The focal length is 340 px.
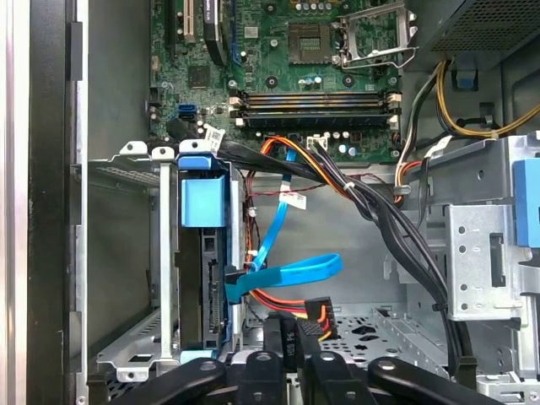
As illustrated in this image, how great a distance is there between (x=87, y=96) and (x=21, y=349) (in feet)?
0.437

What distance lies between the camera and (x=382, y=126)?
32.4 centimetres

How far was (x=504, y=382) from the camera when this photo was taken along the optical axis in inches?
6.77

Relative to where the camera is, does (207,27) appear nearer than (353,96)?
Yes

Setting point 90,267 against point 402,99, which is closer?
point 90,267

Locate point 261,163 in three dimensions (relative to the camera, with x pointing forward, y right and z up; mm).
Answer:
(263, -5, 34)

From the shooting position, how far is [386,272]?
0.911 feet

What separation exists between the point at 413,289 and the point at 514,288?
5.42 inches

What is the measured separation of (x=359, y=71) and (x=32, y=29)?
26.5 cm

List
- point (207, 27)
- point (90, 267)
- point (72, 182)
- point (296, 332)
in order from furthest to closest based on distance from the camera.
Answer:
point (207, 27)
point (90, 267)
point (72, 182)
point (296, 332)

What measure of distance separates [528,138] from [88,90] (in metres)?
0.240

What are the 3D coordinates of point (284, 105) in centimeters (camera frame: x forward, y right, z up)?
(31.8, 1.6, 9.6)

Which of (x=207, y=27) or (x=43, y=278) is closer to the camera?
(x=43, y=278)

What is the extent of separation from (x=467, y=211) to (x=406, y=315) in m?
0.176

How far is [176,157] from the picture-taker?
0.185m

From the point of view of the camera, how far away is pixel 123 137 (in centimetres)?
25.0

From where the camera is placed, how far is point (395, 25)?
316mm

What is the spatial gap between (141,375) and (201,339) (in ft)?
0.119

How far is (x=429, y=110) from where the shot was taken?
33.0 centimetres

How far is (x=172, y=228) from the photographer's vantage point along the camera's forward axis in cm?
19.0

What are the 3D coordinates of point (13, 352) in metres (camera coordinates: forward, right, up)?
(0.167, -0.128, -0.074)

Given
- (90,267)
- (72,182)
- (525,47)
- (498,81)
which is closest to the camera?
(72,182)

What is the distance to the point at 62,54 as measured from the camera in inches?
6.65
